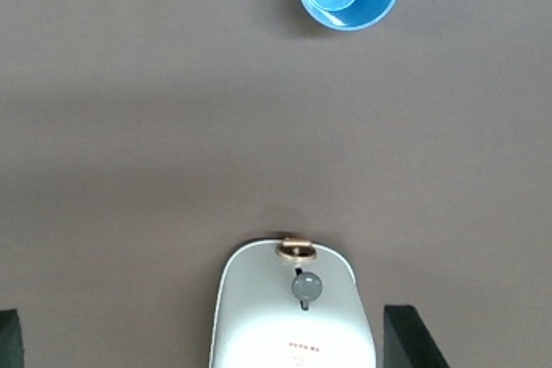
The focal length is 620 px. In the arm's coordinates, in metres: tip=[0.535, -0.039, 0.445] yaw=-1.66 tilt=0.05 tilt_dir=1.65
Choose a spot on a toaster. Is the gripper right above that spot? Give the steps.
Toaster: pixel (294, 357)
Spot straight below the gripper: (251, 98)
Offset right in the picture ≈ 0.034 m
Offset up in the picture ≈ -0.181 m
Picture right, in the arm's axes = (cos(yaw), sin(yaw)) = (cos(-1.66), sin(-1.66)) = (-0.089, -0.996)
Picture up, in the arm's axes = (-sin(yaw), cos(yaw)) = (0.996, -0.089)
Move = offset right * picture right + offset up * picture up = 0.034 * (-0.089, -0.996) + (-0.181) * (0.996, -0.089) = (-0.183, -0.018) m
Target = tip + move = (0.535, -0.039) + (-0.183, -0.018) = (0.352, -0.057) m
Distance to move = sqrt((-0.183)^2 + (-0.018)^2) = 0.184 m
Lined up (within 0.02 m)? 0.184 >= 0.02, so no
